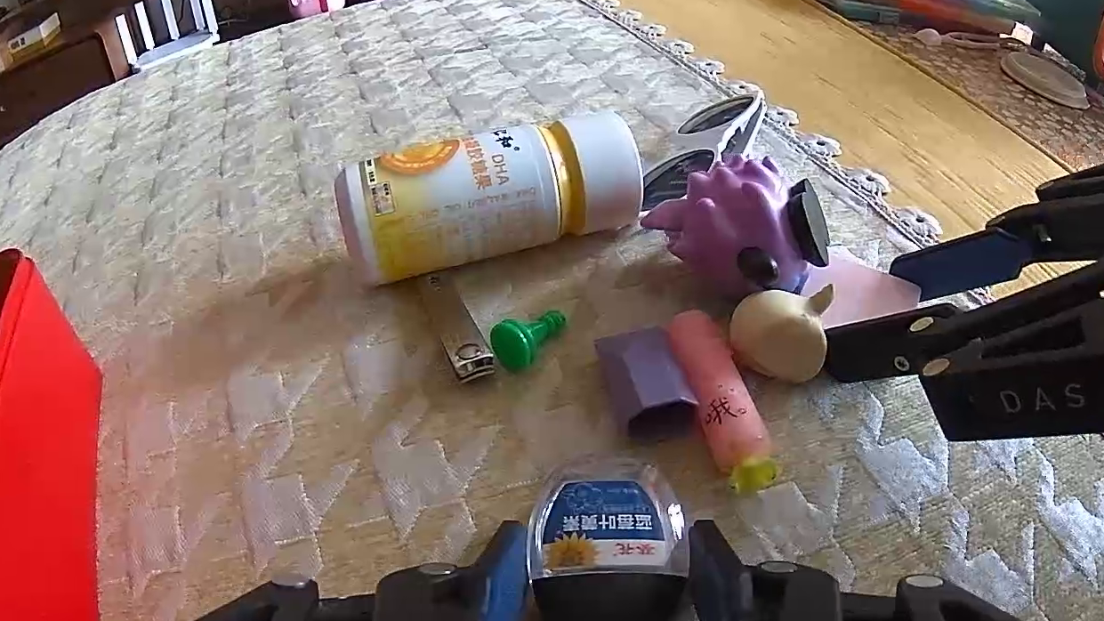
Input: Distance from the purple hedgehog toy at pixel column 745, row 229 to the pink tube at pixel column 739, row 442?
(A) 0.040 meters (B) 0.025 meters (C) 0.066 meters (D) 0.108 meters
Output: C
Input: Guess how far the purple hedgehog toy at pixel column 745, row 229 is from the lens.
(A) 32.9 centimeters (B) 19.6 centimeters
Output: B
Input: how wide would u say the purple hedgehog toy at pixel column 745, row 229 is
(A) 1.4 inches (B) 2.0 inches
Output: B
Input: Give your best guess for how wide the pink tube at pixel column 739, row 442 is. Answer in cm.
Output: 1.5 centimeters.
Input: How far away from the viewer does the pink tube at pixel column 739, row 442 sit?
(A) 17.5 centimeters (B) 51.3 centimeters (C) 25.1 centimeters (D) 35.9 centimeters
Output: A
